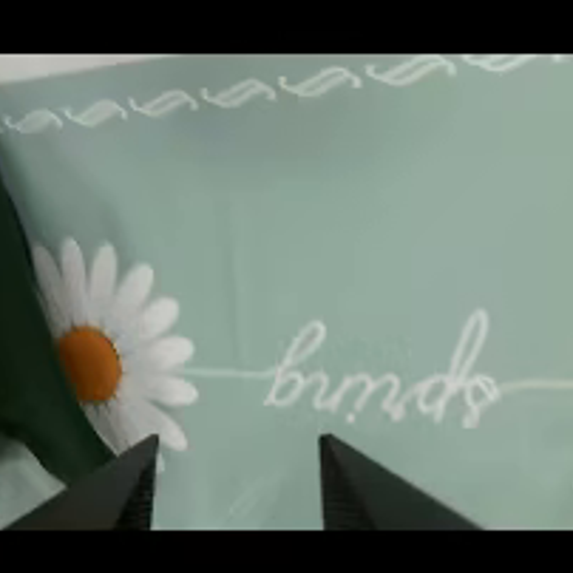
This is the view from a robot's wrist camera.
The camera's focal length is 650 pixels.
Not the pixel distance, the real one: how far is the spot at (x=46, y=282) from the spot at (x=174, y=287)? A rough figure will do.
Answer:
8 cm
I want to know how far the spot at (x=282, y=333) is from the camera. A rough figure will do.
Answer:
29 cm
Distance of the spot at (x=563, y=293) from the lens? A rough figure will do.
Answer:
26 cm
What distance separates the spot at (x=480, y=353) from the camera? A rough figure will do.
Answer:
27 cm
